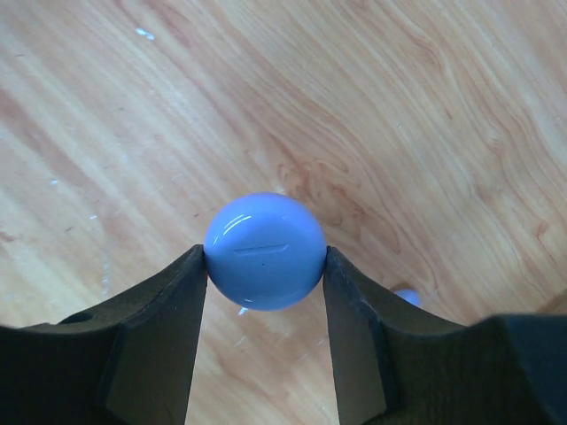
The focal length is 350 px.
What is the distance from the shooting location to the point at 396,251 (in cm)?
19.5

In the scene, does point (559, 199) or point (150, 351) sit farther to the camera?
point (559, 199)

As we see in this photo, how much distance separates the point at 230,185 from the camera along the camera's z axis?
192 millimetres

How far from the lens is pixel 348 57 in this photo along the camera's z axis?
175 mm

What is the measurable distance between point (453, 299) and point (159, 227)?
0.577 ft

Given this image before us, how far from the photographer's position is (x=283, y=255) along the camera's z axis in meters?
0.128

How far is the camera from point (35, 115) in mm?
190

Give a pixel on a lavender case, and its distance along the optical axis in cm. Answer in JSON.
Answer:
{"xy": [264, 232], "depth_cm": 12.7}

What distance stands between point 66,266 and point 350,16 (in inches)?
8.42

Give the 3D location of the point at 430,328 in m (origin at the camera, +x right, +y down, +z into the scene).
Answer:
(0.028, 0.022, 0.065)

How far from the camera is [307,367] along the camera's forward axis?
0.698ft

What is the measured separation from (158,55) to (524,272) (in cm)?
23.4

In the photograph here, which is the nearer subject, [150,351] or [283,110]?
[150,351]

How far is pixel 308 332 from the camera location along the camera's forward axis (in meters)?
0.208

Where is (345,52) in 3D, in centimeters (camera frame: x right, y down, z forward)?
(3.3, -8.0, 17.5)

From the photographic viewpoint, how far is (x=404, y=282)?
198 millimetres

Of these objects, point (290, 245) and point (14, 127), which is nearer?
point (290, 245)

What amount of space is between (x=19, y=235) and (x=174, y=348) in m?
0.167
